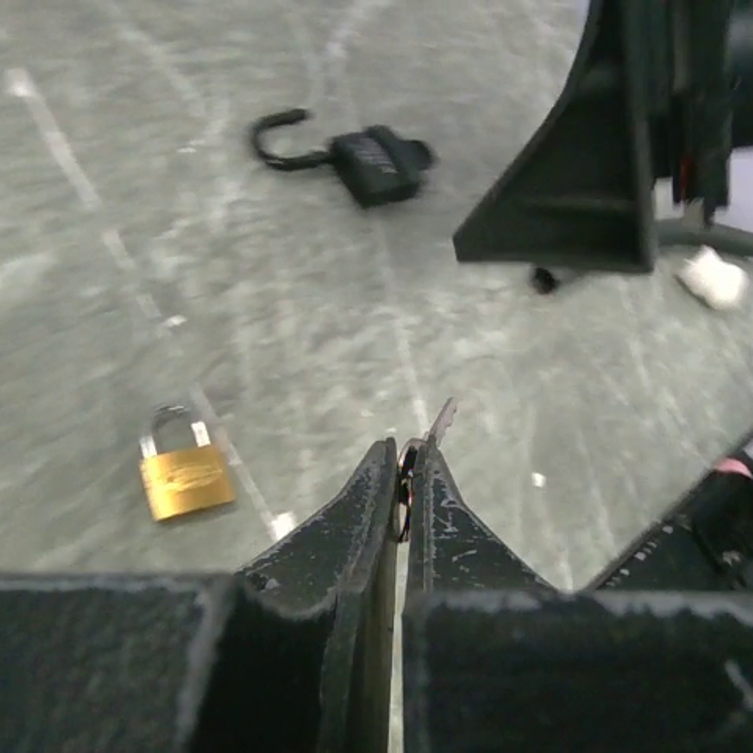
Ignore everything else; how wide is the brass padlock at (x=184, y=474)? 3.6 centimeters
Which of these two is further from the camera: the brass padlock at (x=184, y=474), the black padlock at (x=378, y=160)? the black padlock
